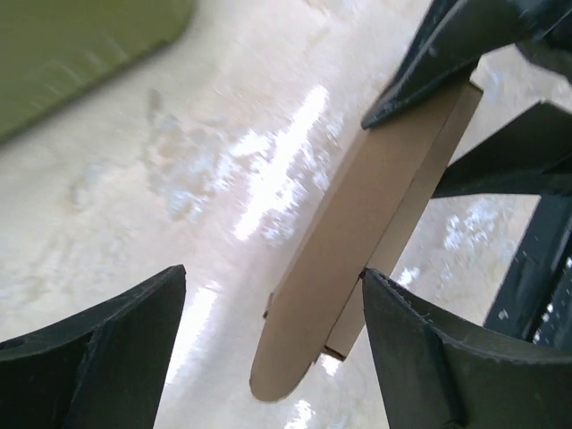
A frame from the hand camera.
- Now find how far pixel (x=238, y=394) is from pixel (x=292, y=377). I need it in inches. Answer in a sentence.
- Going straight from pixel (x=292, y=377) to pixel (x=238, y=394) covers 4.7 inches.
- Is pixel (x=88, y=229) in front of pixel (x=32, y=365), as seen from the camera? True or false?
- false
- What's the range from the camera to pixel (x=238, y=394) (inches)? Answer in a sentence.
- The z-distance from the camera to pixel (x=238, y=394) is 10.7 inches.
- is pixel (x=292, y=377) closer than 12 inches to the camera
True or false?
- true
